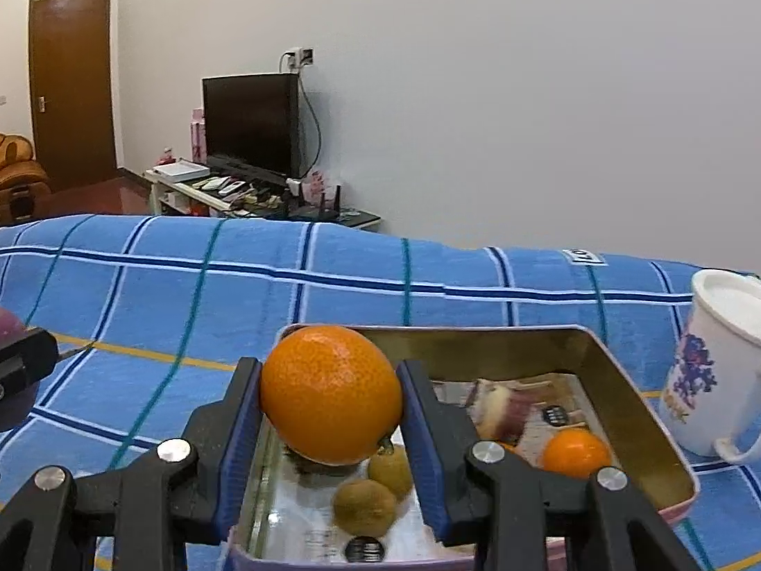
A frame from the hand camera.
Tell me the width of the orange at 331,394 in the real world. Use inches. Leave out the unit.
1.4
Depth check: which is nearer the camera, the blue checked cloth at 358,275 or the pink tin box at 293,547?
pink tin box
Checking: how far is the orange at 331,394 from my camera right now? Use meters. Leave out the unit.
0.101
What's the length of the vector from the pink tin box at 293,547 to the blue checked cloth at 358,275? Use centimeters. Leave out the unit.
19.8
